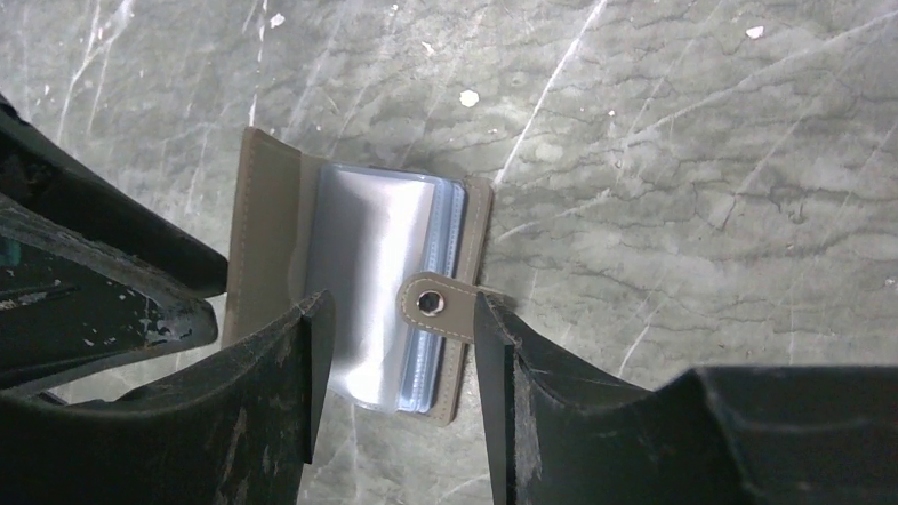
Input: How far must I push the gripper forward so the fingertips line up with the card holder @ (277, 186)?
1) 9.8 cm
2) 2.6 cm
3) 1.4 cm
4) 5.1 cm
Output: 4
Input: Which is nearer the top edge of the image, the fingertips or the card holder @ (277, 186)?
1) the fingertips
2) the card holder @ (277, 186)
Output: 2
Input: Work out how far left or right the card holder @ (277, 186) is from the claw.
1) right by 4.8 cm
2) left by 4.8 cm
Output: 2
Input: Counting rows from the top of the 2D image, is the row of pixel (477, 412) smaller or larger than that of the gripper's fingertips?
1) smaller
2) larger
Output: 2
